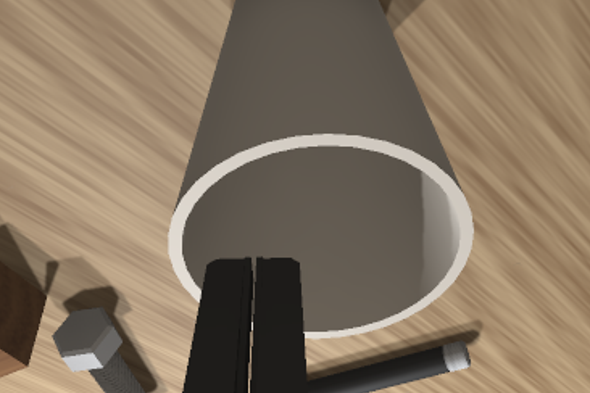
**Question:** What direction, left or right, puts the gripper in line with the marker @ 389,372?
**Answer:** Right.

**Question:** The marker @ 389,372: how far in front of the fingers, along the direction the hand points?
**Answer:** 10.3 centimetres.

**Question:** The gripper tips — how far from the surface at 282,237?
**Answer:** 7.6 centimetres.

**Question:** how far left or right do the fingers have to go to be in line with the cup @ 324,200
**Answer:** 1.4 centimetres right.

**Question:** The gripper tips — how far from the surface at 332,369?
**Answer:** 26.3 centimetres.

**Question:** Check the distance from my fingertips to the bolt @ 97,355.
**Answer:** 21.6 centimetres.

